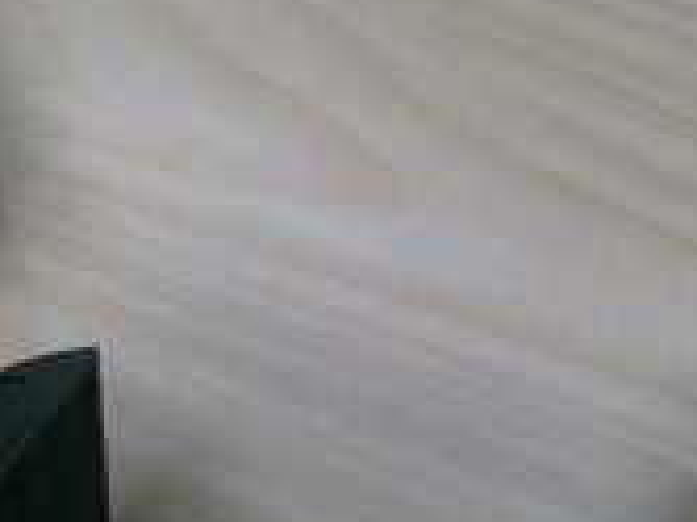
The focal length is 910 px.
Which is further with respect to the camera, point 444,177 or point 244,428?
point 444,177

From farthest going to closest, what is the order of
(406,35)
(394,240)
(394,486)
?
(406,35) > (394,240) > (394,486)

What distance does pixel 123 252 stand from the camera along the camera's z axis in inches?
4.87

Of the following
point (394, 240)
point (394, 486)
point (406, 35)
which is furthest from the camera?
point (406, 35)

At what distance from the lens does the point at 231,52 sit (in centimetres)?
14.6

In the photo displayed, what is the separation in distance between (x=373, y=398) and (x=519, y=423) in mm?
18

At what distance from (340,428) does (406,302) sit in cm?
2.0

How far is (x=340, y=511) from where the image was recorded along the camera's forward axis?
0.103 metres

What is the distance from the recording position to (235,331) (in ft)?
0.383

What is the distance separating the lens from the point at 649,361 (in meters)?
0.115

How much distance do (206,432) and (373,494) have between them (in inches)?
0.85

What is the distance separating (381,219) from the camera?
12.7 cm

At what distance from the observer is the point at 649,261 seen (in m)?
0.124

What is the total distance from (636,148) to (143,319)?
0.075 meters

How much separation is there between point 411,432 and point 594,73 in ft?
0.223

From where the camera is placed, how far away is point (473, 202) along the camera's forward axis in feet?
0.423

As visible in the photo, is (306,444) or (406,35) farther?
(406,35)

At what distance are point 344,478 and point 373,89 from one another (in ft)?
0.207

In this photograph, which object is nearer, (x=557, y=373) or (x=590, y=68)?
(x=557, y=373)

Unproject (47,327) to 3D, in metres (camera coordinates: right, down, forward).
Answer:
(-0.039, 0.009, 0.117)

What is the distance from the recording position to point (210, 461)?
0.350ft

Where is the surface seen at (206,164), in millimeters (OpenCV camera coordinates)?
(-21, -14, 133)

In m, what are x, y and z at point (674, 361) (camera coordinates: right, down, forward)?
(0.041, 0.013, 0.115)
